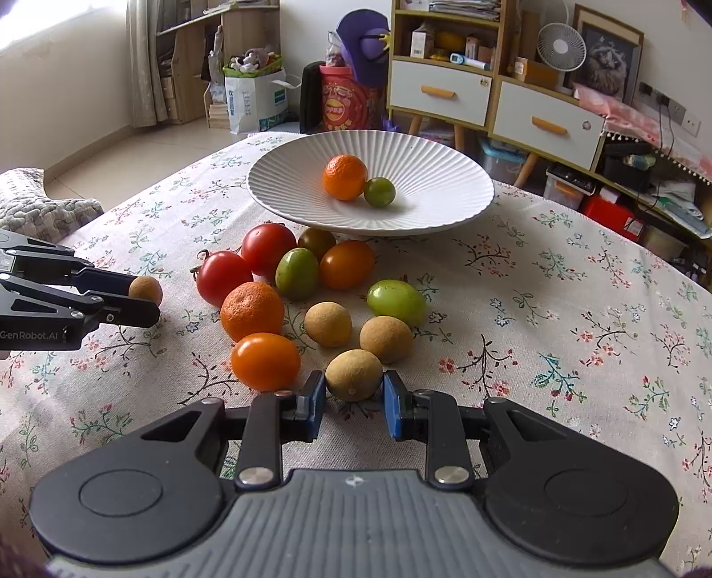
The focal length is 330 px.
Can you estimate how wide the green lime at (x=379, y=191) actually is? (Unit: centimeters)
2.6 cm
distance the white ribbed plate at (x=443, y=189) and the green fruit at (x=394, y=298)
(Unit: centimeters)
14.6 cm
Find which of the green fruit at (x=394, y=298) and the green lime at (x=379, y=191) lies farther from the camera.
the green lime
